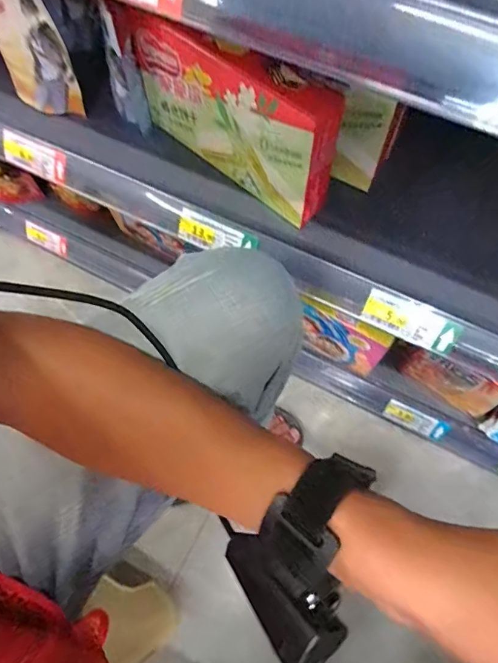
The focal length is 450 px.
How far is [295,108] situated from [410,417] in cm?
50.7

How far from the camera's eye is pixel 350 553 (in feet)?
0.627

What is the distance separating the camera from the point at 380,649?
0.688 meters

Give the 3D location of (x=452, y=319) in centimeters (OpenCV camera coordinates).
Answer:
(19.8, -1.2, 43.8)

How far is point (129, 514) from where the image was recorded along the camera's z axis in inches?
13.59

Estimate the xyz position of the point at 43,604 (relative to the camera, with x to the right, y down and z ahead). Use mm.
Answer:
(-169, 226, 365)

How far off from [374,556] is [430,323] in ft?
0.994

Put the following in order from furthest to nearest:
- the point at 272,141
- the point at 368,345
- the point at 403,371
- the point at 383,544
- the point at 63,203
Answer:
1. the point at 63,203
2. the point at 403,371
3. the point at 368,345
4. the point at 272,141
5. the point at 383,544

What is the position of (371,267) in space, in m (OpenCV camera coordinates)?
(0.132, -0.068, 0.486)

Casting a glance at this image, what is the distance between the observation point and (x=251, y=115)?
1.329ft

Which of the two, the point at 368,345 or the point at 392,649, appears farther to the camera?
the point at 392,649

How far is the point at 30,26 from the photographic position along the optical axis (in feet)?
1.564

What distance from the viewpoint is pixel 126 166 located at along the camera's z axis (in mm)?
568

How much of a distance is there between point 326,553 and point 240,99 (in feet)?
1.209

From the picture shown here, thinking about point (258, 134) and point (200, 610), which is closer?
point (258, 134)

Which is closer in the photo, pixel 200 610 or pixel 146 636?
pixel 146 636

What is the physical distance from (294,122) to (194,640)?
28.65 inches

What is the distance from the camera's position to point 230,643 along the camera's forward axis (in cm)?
68.0

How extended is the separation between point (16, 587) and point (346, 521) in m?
0.315

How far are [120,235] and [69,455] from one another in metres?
0.658

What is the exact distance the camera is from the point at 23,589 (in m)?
0.364

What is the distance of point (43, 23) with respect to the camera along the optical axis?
47.5cm

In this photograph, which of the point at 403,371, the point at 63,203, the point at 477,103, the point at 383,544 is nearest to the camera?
the point at 383,544
